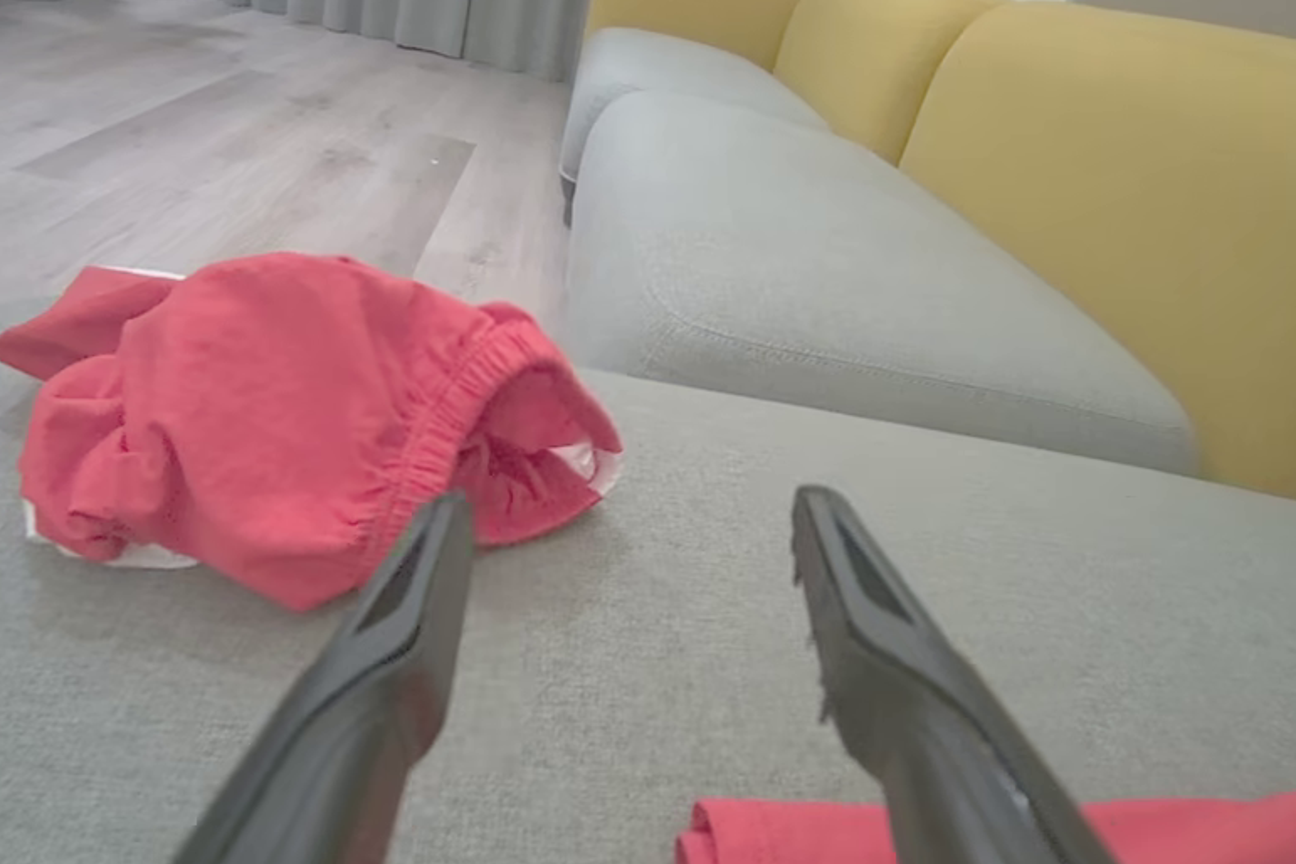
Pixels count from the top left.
| the garment @ [279, 394]_width | 10.8 cm. |
| the garment @ [279, 394] length | 18.1 cm. |
